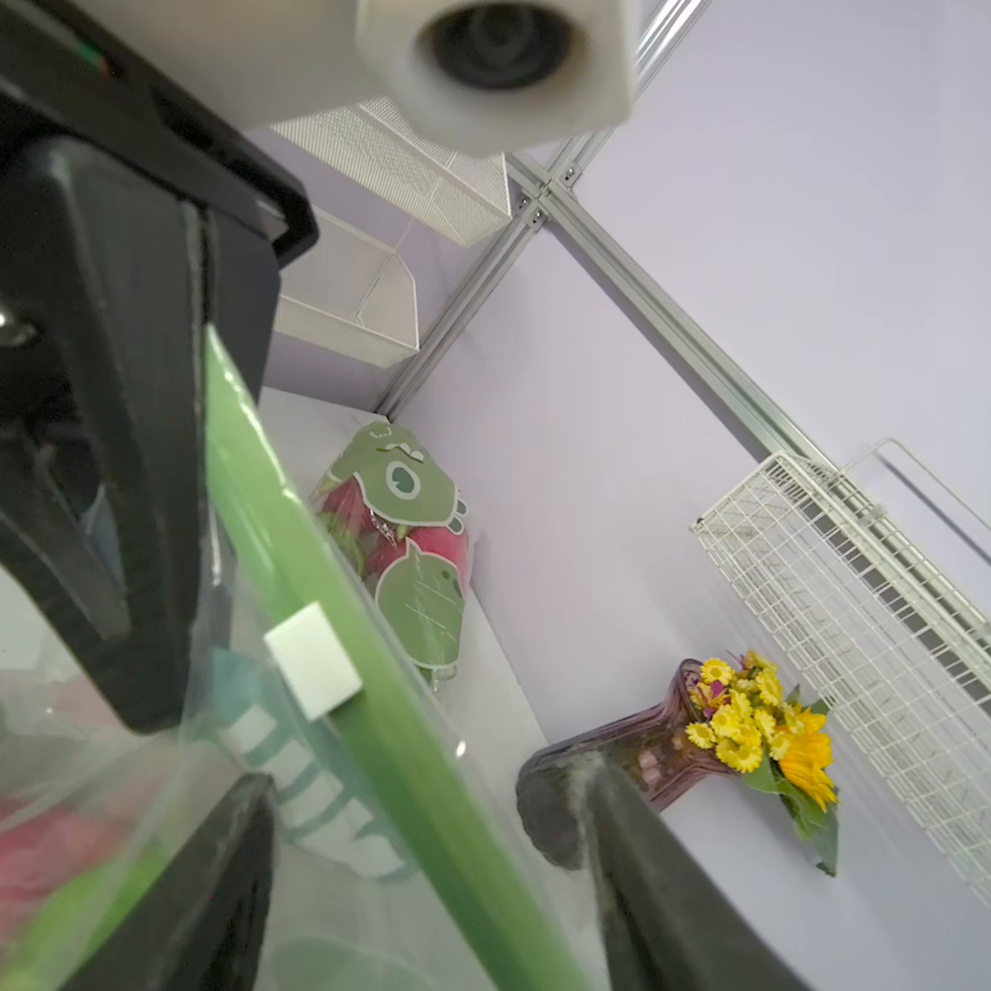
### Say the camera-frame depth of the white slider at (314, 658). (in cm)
The white slider at (314, 658) has a depth from the camera of 7.8 cm.

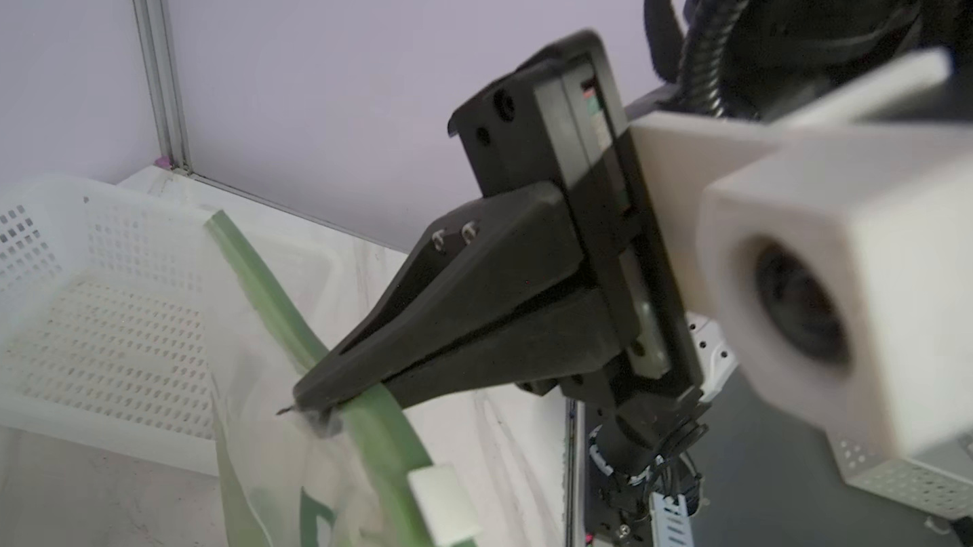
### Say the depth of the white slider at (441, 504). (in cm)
The white slider at (441, 504) has a depth from the camera of 8.4 cm.

